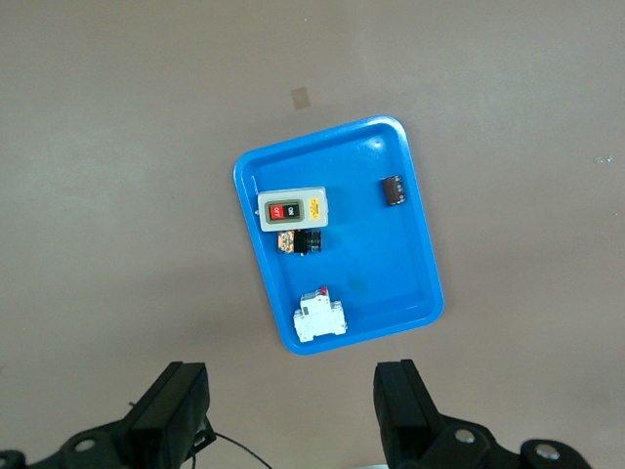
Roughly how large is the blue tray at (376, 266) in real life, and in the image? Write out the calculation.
Physical size ≈ 32.8 cm
Edge pixels: (313, 134), (366, 339)
Size in pixels = √((366 − 313)² + (339 − 134)²) = 212 px
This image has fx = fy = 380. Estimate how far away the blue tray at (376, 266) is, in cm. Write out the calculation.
Distance = focal length × physical size ÷ size in pixels = 380 × 32.8 ÷ 212 = 58.8 cm
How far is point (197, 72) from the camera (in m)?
0.570
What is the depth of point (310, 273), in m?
0.616
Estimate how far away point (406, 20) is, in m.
0.553
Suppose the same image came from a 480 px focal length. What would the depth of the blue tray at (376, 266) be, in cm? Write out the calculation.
Distance = focal length × physical size ÷ size in pixels = 480 × 32.8 ÷ 212 = 74.3 cm
